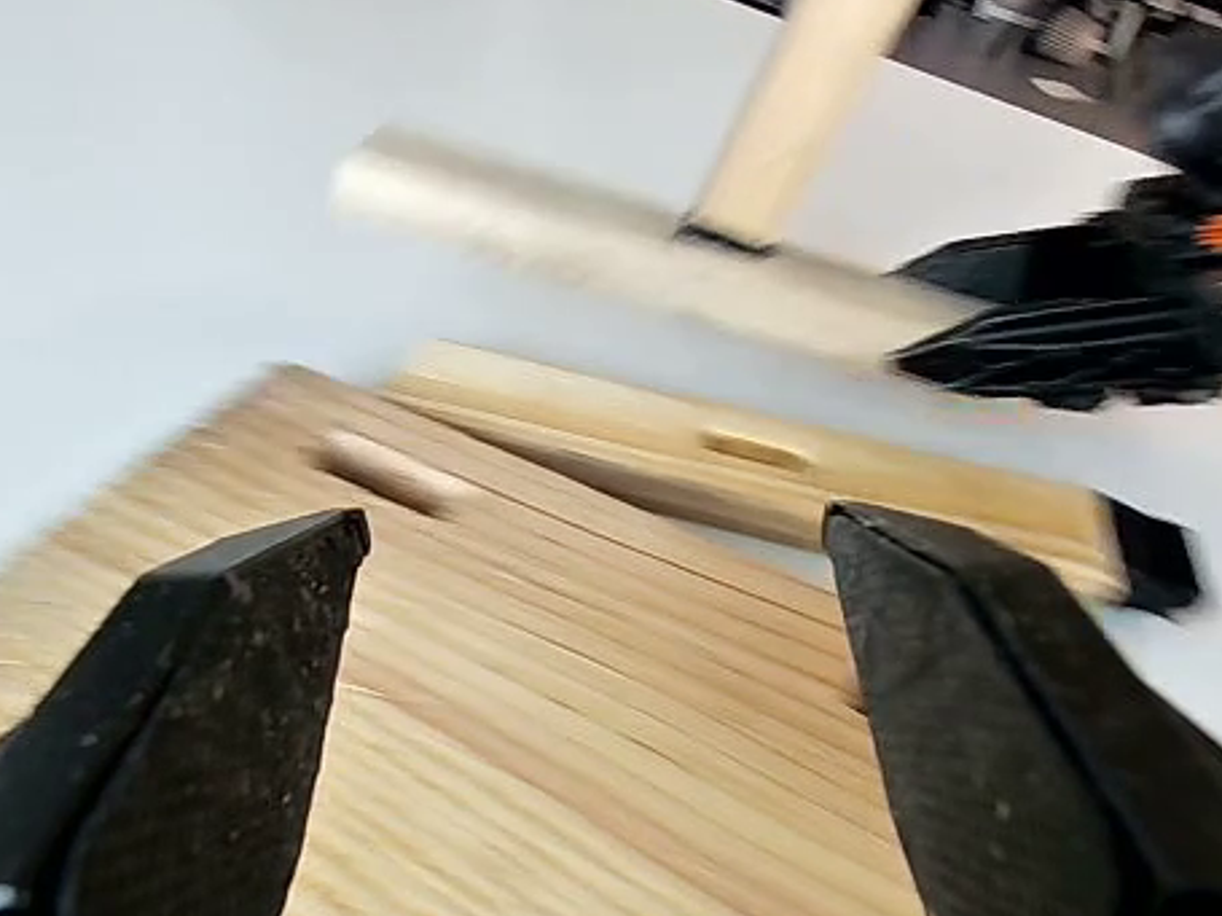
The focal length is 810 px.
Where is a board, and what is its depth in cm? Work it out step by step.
Pixel: (691, 458)
Edge pixels: (391, 388), (1118, 559)
Size in pixels = √((1118 − 391)² + (559 − 388)²) = 747 px
Physical size ≈ 21.0 cm
Distance = focal length × physical size ÷ size in pixels = 810 × 21.0 ÷ 747 = 22.8 cm
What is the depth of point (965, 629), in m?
0.07
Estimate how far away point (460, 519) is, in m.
0.20
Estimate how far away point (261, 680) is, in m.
0.07
